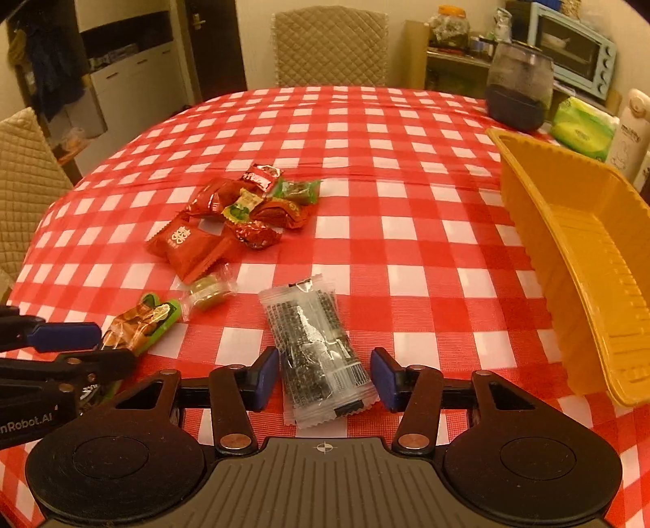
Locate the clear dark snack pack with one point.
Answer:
(315, 345)

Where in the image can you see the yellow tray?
(588, 260)

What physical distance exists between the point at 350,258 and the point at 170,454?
194mm

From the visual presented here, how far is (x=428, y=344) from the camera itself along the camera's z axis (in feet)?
0.588

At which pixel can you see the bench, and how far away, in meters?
[406,202], 0.269 meters

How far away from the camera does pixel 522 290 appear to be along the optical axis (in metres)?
0.202

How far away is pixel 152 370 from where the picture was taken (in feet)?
0.563

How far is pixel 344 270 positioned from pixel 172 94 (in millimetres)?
3083

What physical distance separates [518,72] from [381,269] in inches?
18.20

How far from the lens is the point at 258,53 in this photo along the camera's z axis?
3.543 ft

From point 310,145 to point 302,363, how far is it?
0.983 feet

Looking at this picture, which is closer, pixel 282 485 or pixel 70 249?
pixel 282 485

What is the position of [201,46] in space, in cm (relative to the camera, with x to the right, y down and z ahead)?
(-122.9, -235.0, 219.9)

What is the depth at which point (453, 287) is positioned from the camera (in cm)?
20.7

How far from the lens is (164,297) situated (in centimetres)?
21.2

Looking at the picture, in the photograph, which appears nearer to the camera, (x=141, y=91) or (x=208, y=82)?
(x=141, y=91)

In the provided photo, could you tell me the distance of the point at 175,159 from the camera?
36.2 centimetres

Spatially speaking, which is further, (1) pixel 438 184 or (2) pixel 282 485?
(1) pixel 438 184

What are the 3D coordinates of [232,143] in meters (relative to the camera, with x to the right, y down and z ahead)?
(-0.125, -0.187, 0.373)

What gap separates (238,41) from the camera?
7.070ft
